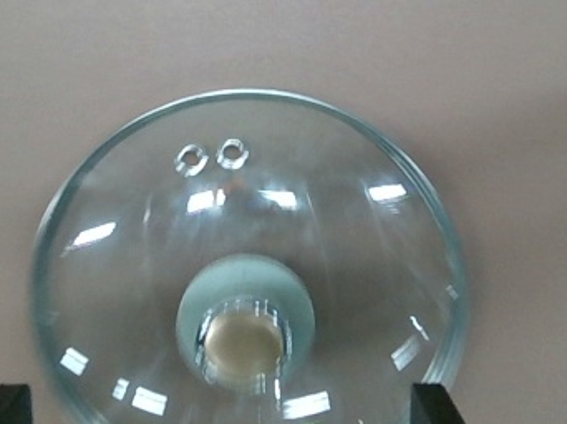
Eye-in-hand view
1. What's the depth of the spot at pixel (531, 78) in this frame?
Looks like 33.7 cm.
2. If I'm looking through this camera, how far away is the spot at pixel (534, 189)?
That's 35.1 cm.
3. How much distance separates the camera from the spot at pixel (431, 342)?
Depth: 36.7 cm.
